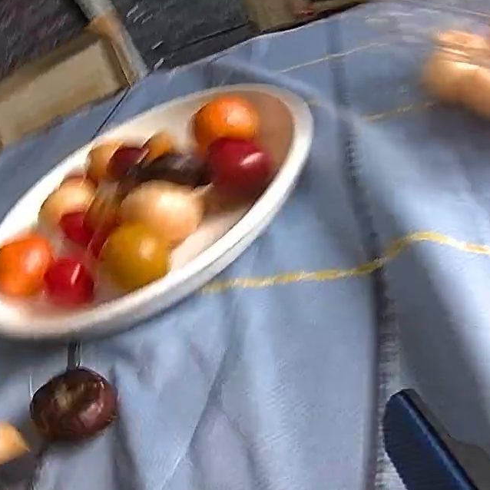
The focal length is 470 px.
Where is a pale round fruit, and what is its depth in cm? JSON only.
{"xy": [170, 210], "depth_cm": 26.0}
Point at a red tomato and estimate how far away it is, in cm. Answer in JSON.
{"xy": [67, 282], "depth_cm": 27.1}
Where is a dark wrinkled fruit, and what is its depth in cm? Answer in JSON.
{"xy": [76, 403], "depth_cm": 20.4}
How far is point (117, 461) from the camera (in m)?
0.20
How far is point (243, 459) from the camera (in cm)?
17.1
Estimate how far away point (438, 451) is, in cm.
7.8
